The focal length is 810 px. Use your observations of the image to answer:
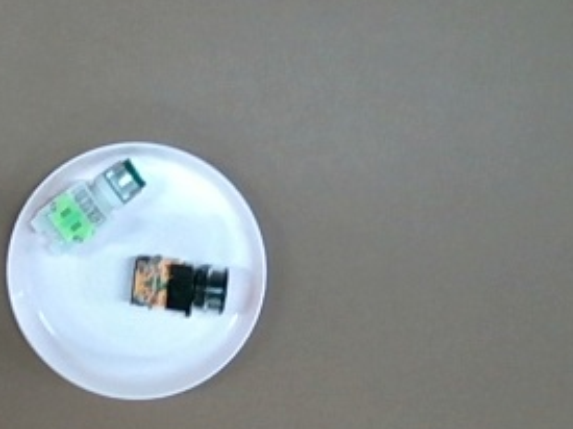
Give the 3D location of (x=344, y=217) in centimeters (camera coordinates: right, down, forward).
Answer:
(4.0, 0.3, 59.4)

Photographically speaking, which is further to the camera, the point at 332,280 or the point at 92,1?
the point at 332,280

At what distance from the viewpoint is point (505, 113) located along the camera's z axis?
603 mm

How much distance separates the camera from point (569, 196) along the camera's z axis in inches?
24.16

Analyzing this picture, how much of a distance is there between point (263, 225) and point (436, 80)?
6.14 inches

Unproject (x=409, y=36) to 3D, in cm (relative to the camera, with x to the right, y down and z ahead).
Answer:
(8.2, -12.1, 59.0)

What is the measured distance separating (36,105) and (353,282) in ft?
0.853

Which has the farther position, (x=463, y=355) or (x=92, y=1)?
(x=463, y=355)

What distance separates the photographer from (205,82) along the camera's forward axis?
574mm

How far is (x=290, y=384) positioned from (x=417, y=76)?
23.7 cm

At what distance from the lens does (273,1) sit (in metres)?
0.576

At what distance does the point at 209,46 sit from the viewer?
0.573 m

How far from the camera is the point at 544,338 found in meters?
0.620

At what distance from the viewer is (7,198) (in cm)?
56.1

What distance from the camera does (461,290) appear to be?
609 millimetres

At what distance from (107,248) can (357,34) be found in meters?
0.230

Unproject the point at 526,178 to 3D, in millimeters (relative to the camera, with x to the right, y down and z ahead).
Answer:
(167, -24, 608)

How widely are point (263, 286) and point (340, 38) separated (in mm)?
180

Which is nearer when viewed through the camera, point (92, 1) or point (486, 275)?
point (92, 1)

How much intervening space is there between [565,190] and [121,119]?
31.9 cm

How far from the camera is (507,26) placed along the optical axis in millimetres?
598
